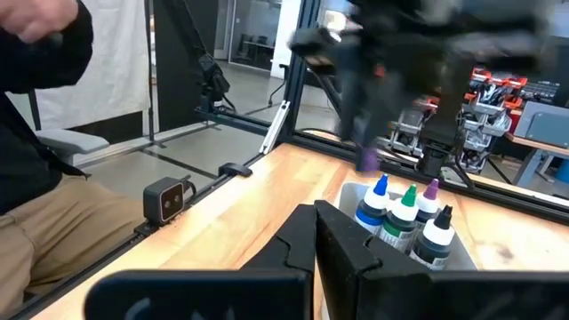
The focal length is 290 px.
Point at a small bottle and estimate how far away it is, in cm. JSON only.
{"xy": [372, 212], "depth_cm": 34.6}
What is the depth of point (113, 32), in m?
1.98
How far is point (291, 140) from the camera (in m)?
0.75
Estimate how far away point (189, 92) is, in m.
2.89
